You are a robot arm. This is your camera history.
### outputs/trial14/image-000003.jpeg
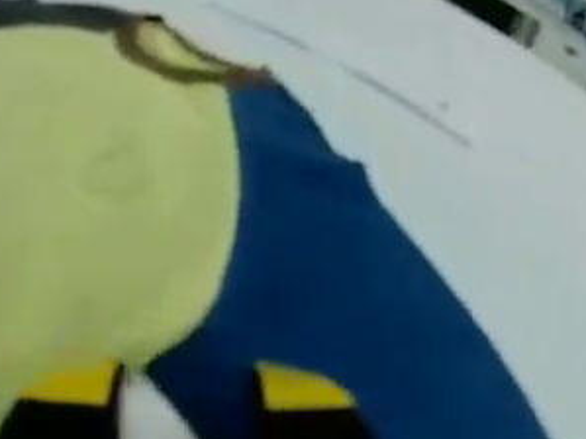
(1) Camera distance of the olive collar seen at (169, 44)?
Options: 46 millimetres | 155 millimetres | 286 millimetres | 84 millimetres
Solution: 286 millimetres
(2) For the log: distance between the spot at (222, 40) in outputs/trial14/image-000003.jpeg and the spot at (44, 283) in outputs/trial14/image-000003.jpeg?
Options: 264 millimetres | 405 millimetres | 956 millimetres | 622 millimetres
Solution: 264 millimetres
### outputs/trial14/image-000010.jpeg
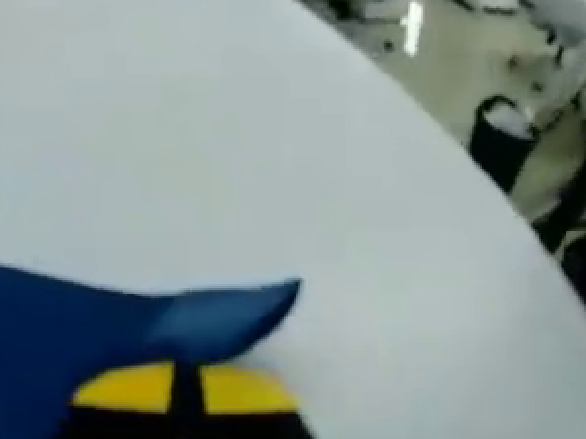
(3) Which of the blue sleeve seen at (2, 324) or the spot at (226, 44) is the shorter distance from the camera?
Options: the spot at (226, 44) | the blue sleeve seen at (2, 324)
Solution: the blue sleeve seen at (2, 324)
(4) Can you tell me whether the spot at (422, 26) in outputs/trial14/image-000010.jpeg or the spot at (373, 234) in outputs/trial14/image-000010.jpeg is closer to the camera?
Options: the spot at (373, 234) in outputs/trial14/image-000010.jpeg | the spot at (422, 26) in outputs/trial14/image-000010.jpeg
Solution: the spot at (373, 234) in outputs/trial14/image-000010.jpeg
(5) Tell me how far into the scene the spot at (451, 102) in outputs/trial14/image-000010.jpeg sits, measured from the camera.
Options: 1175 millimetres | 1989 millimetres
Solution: 1989 millimetres
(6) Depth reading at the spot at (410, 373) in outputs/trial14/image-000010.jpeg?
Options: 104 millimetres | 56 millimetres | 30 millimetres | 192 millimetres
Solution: 192 millimetres
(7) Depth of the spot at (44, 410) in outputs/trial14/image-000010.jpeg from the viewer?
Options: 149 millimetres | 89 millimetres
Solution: 149 millimetres
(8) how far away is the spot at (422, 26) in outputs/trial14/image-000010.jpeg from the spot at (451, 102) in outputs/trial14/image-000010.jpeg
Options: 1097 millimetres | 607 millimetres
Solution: 1097 millimetres
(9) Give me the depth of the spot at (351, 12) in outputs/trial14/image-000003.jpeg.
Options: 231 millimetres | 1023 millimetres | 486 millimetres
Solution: 486 millimetres
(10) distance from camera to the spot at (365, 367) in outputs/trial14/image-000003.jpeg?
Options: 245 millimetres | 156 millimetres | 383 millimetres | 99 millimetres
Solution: 156 millimetres
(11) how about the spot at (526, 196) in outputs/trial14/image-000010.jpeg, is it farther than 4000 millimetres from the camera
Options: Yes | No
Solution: No
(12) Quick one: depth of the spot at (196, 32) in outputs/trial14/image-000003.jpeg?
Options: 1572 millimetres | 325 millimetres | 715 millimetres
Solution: 325 millimetres
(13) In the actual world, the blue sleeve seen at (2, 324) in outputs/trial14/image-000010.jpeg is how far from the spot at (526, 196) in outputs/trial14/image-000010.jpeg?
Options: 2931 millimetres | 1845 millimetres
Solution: 1845 millimetres
